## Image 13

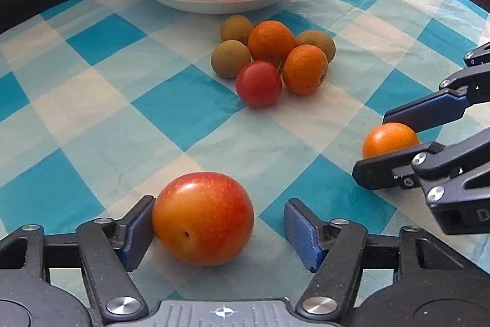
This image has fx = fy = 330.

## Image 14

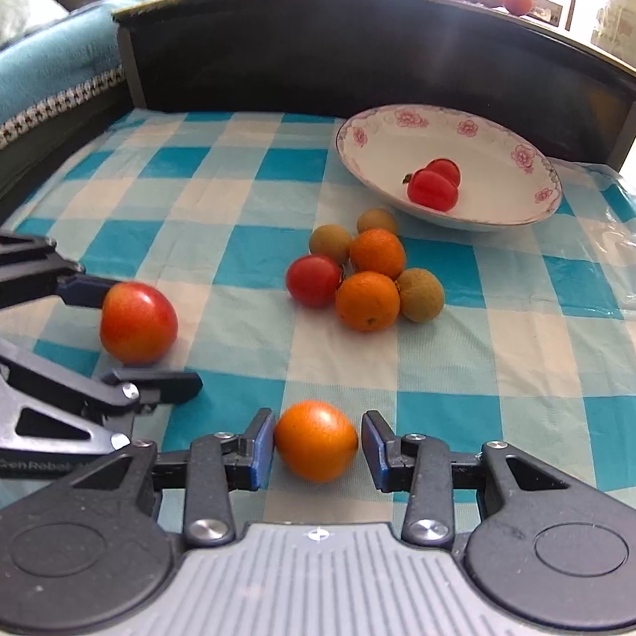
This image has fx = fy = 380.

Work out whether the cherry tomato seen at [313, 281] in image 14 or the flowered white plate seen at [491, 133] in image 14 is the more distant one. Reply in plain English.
As for the cherry tomato seen at [313, 281] in image 14 and the flowered white plate seen at [491, 133] in image 14, the farther away is the flowered white plate.
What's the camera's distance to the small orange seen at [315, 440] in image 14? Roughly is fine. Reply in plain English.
The distance between the lens and the small orange seen at [315, 440] in image 14 is 5 in.
